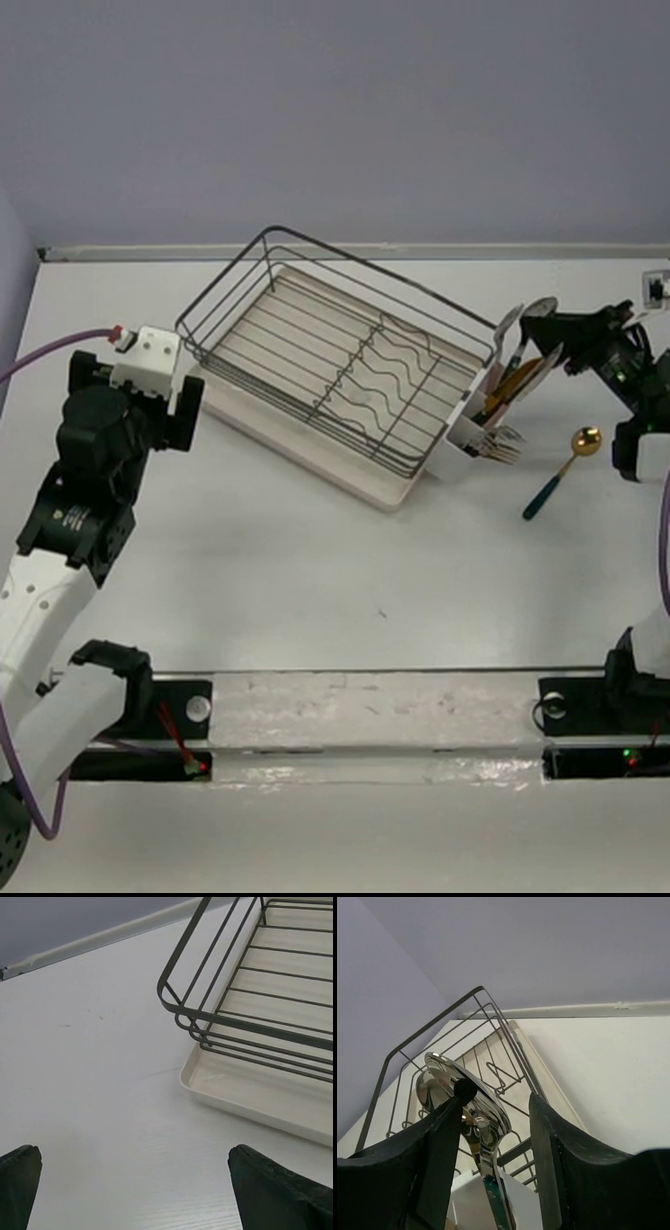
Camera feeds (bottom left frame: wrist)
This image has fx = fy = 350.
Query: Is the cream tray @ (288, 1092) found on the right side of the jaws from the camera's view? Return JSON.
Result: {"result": true}
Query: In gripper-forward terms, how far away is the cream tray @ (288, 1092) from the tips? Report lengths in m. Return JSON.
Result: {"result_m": 0.143}
